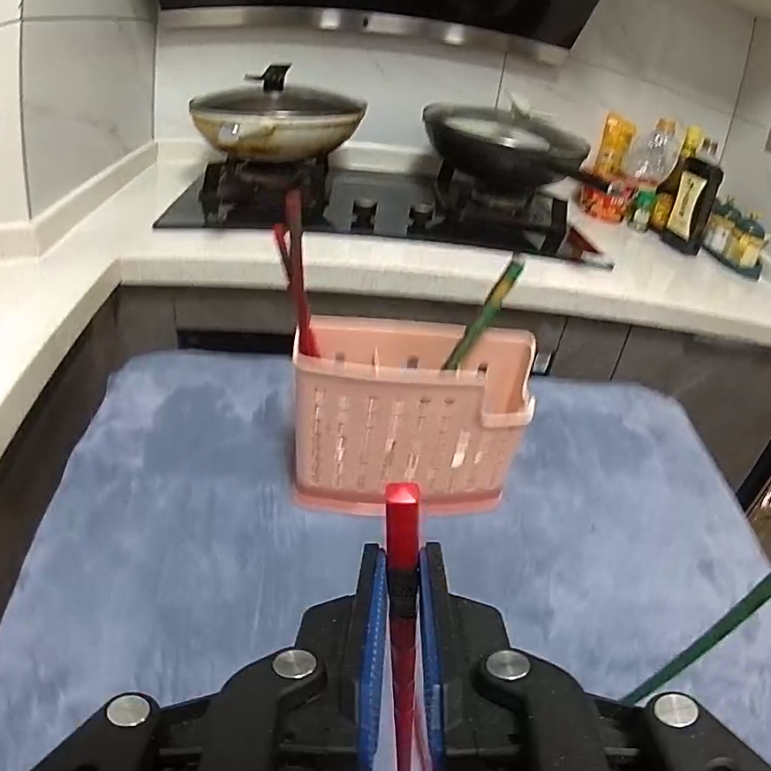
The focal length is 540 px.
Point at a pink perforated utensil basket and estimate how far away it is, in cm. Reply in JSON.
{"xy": [382, 415], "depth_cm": 39.8}
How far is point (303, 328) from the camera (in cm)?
39.6
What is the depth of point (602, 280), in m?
0.819
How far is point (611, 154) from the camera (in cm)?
114.6
